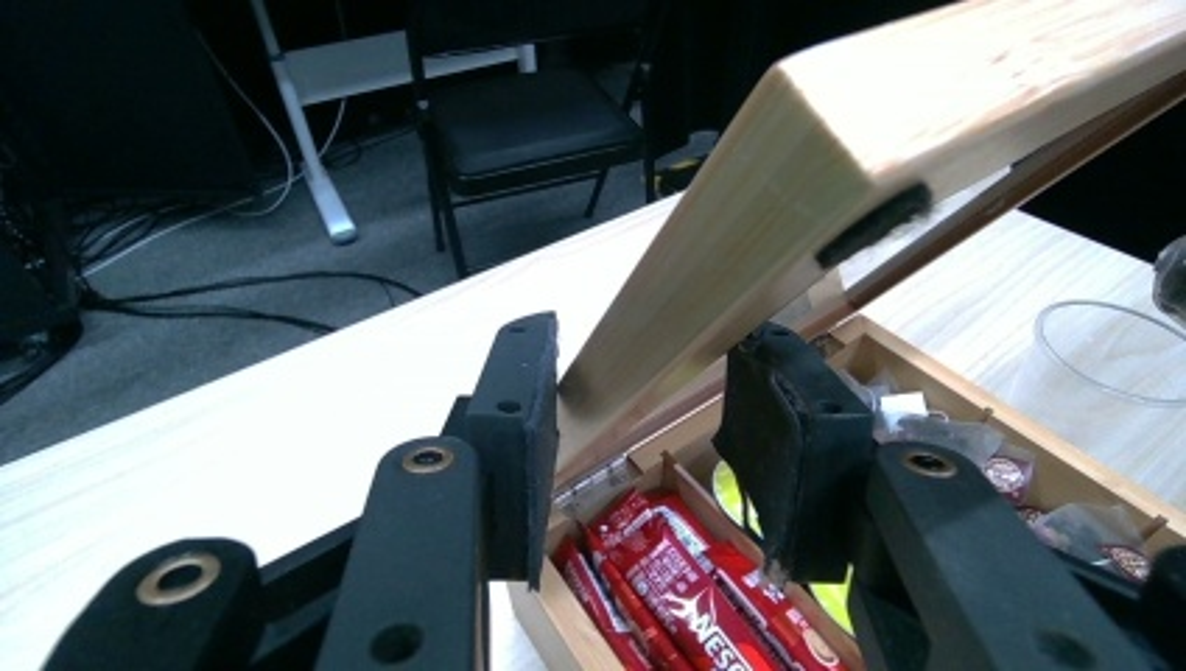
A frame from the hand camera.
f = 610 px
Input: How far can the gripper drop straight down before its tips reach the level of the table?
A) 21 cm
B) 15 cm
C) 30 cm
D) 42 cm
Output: A)
